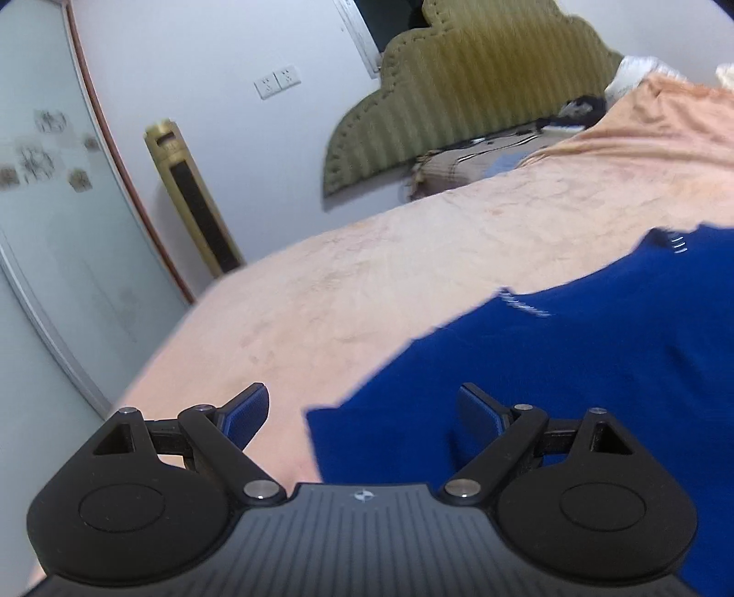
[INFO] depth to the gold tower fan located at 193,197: 1024 mm
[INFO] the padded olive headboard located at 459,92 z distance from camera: 1206 mm
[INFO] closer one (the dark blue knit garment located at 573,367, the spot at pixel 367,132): the dark blue knit garment located at 573,367
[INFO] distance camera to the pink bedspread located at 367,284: 374 mm
